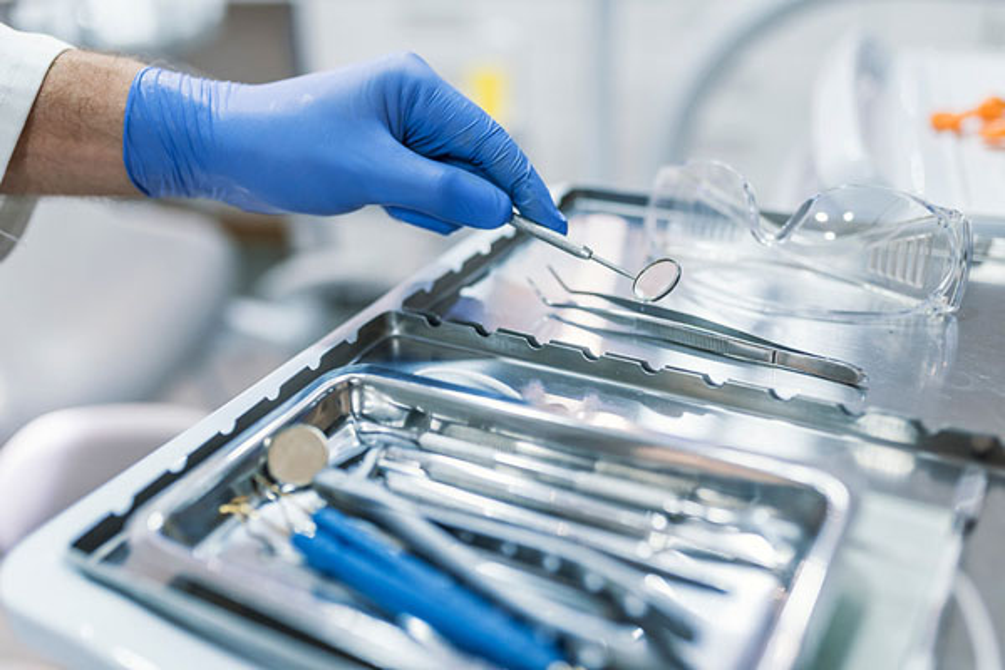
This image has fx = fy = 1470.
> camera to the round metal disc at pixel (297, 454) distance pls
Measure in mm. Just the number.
513
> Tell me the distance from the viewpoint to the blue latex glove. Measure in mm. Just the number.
634
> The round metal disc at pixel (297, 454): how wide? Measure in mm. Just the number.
23
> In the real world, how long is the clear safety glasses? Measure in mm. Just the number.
143
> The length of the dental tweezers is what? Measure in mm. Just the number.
138
